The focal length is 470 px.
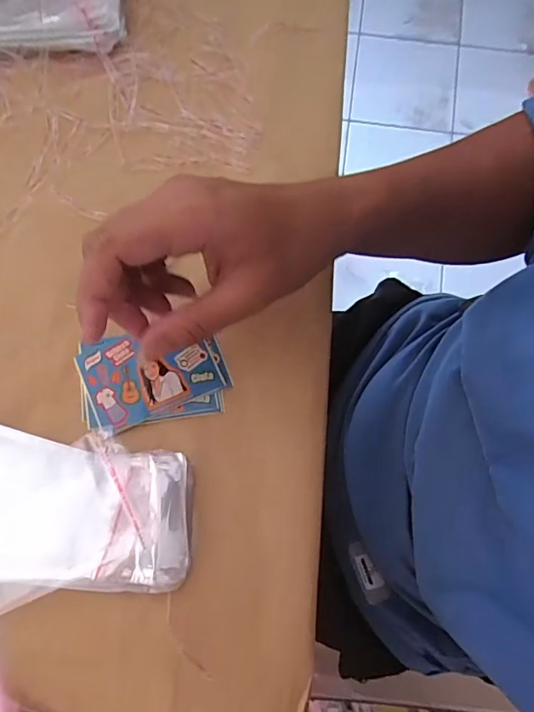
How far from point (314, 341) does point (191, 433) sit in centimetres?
10.6

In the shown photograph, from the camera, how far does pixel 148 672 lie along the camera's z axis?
0.264 metres

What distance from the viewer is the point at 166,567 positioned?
27.6 cm

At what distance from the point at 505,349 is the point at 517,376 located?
0.024 m

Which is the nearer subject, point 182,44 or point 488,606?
point 488,606

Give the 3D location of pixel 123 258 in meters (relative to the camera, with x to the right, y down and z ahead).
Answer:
(-0.069, -0.044, 0.222)

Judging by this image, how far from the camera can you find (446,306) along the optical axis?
0.517 meters

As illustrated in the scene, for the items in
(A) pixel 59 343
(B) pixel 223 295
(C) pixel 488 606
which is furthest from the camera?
(A) pixel 59 343

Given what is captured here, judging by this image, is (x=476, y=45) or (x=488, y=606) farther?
(x=476, y=45)

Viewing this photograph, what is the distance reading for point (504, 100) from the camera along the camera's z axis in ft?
5.263

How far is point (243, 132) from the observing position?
38.6 cm

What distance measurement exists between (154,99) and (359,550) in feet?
1.357

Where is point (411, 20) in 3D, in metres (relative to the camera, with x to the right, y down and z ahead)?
(0.421, -0.999, 1.606)

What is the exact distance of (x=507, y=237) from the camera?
1.272 feet

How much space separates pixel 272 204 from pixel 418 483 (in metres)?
0.222

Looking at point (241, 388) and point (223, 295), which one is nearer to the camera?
point (223, 295)

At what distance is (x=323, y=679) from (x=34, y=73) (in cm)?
77.1

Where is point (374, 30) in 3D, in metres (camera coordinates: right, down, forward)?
(0.307, -0.968, 1.586)

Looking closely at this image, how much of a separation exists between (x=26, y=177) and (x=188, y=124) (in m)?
0.130

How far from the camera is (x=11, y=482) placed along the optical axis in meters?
0.280

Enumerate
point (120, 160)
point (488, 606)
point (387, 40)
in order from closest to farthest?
point (488, 606)
point (120, 160)
point (387, 40)

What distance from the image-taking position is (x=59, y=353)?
32.9 cm

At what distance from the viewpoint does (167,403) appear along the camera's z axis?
1.046 ft
